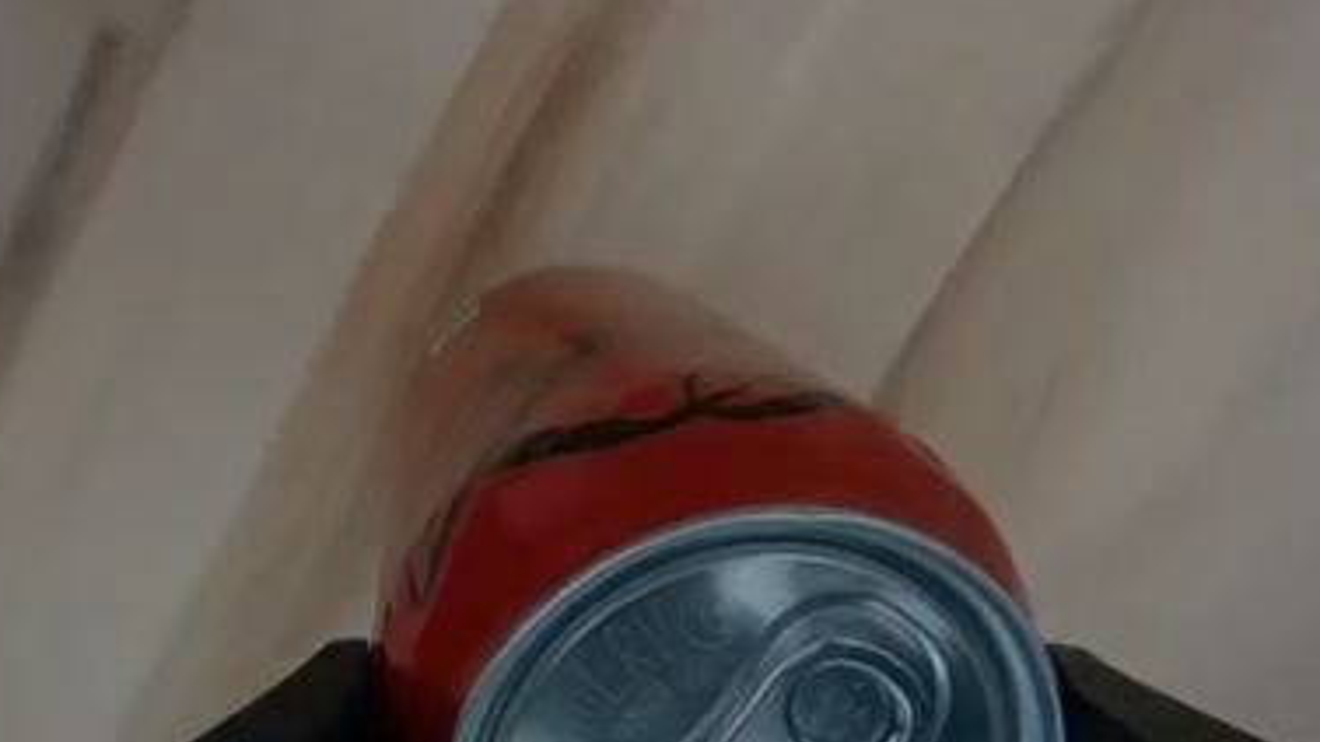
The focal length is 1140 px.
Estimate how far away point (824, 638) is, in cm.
8.7
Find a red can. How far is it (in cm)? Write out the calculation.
Location: (709, 645)
Endpoints: (383, 672), (1048, 672)
Size in pixels = 1048 - 383 = 665 px
True size ≈ 5.3 cm
Depth = focal length × true size / size in pixels = 1140 × 5.3 / 665 = 9.1 cm
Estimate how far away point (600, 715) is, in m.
0.086
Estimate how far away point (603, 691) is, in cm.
8.5
